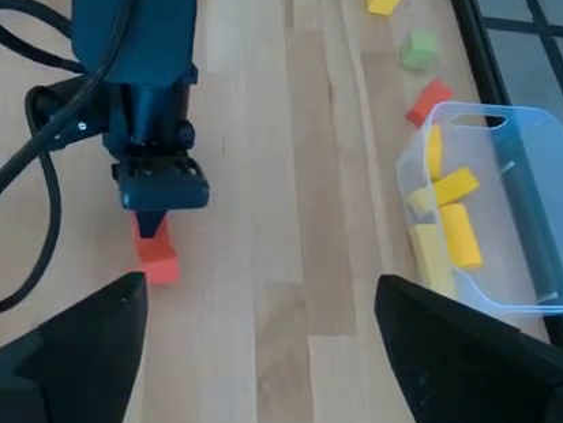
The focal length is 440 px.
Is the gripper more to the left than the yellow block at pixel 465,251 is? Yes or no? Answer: Yes.
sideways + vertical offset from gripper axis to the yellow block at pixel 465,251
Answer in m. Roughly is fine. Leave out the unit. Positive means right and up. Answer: [0.22, -0.11]
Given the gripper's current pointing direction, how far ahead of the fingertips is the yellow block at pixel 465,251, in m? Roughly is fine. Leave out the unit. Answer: 0.29
